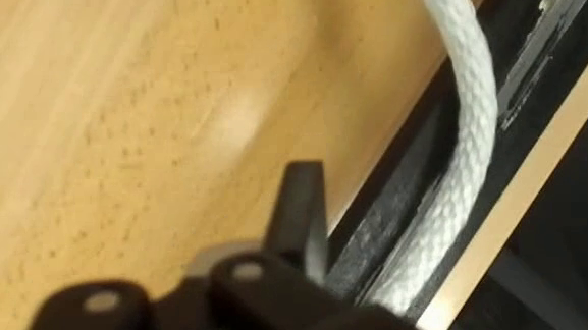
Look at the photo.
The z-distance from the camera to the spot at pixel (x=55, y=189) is 335mm.
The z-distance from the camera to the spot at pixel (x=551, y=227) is 1291mm.
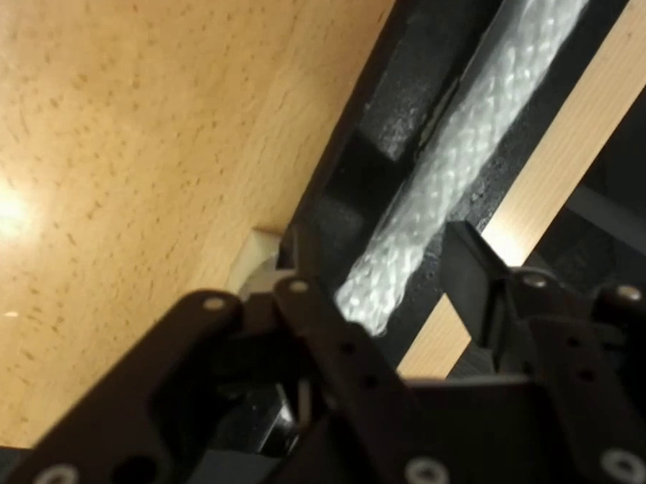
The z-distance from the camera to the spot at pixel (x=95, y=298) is 245mm.
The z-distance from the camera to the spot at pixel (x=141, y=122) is 216mm.
